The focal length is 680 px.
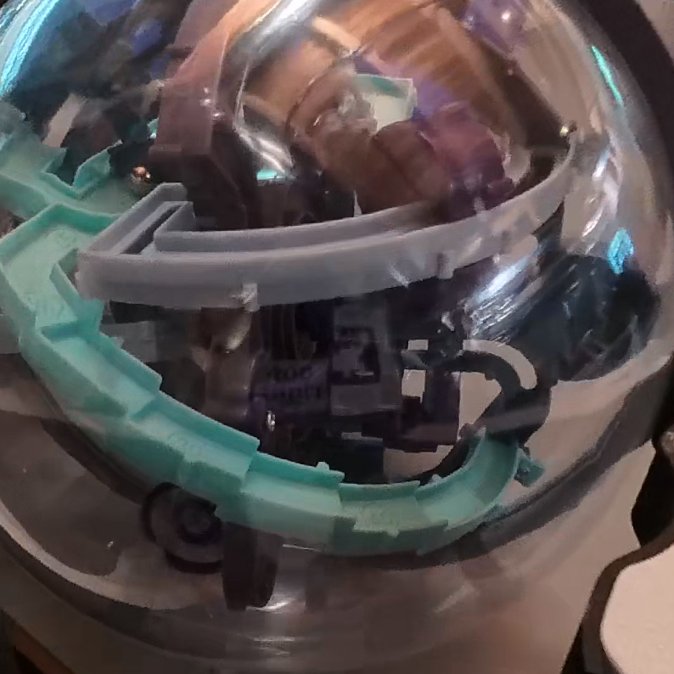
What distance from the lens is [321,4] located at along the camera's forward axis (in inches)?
4.30

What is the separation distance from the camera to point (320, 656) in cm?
11.3

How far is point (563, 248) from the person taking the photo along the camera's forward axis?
110 mm

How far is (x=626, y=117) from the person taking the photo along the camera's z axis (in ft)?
0.385

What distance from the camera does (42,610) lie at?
182 millimetres

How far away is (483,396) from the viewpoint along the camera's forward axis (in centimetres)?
10.5

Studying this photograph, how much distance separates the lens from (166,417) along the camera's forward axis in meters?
0.096

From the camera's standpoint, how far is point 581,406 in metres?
0.112
